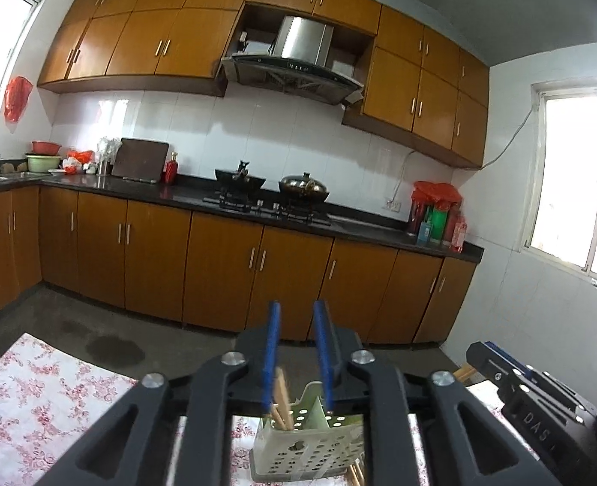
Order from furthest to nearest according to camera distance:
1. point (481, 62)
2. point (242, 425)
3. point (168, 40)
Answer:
point (481, 62), point (168, 40), point (242, 425)

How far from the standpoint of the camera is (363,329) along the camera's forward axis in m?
1.583

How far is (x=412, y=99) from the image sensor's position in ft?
4.802

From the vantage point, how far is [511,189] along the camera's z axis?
138.0 cm

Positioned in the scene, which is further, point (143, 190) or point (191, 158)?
point (191, 158)

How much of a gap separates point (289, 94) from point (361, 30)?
0.719m

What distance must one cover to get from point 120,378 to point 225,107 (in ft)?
5.918

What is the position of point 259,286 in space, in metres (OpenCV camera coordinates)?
(-0.211, 0.235, 1.401)

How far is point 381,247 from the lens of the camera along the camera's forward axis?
145.9 centimetres

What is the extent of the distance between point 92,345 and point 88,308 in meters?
0.368

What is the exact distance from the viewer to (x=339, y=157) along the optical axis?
1.861 metres

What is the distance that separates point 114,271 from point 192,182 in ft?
2.677

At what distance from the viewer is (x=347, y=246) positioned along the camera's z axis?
142.4cm

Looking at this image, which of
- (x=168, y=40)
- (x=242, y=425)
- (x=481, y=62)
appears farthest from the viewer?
(x=481, y=62)

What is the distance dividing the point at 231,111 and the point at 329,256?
4.005ft

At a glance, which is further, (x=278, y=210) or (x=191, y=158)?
(x=191, y=158)

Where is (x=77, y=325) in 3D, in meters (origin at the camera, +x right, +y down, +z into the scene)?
(-1.258, 0.467, 1.047)

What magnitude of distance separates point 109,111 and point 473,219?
9.836ft

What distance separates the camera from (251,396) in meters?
0.064

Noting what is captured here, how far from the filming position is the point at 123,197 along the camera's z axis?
3.822 feet

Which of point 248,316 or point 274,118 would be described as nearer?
point 248,316

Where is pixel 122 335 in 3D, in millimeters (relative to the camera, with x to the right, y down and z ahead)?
(-979, 512, 1165)

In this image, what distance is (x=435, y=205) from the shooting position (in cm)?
183.6
